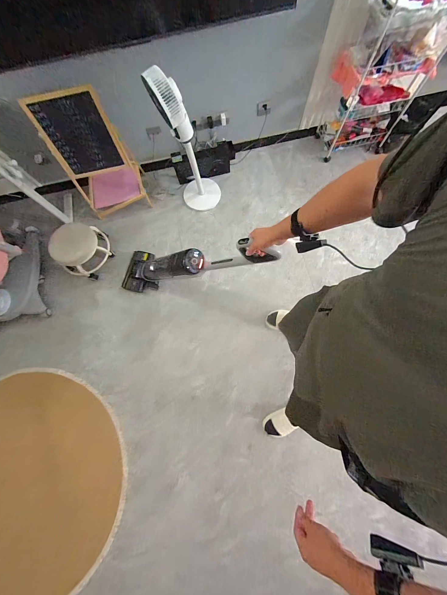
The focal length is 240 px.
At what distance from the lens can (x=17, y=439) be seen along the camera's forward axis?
1.772m

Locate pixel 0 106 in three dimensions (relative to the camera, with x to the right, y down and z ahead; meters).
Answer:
(-1.300, -1.125, 1.338)

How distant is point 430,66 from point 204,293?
1896 millimetres

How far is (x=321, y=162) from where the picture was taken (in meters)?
1.833

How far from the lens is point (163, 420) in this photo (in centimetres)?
148.1

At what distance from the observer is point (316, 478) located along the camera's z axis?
137.0 centimetres

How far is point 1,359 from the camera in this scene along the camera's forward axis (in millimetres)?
1797

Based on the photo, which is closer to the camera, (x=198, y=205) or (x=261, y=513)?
(x=261, y=513)

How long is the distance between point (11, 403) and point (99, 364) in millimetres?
880

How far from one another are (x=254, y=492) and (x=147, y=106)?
240.6 centimetres

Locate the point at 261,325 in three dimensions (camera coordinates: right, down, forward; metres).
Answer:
(0.258, 0.180, 1.578)

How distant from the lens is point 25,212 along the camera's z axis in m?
1.800

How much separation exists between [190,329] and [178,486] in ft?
2.966

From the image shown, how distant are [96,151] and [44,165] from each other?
0.534 meters

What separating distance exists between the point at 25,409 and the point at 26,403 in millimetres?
45

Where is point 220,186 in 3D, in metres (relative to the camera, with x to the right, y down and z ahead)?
(-0.021, -0.883, 1.804)

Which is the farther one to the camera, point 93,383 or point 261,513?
point 93,383

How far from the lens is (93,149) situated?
4.967ft

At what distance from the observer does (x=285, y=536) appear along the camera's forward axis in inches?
52.59

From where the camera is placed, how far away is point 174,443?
1.461m

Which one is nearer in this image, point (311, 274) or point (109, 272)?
point (311, 274)
